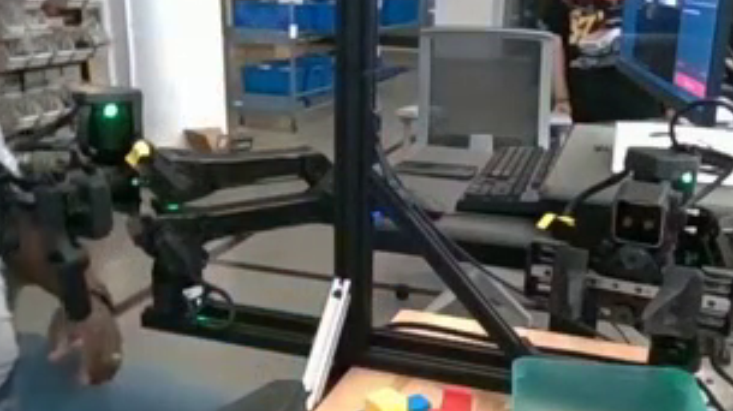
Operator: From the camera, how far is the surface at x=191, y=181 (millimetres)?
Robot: 922 mm
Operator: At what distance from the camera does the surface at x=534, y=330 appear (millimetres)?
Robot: 991 mm
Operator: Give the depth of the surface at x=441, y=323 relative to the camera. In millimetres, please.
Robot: 978 mm
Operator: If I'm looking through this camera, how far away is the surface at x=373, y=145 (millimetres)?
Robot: 824 mm
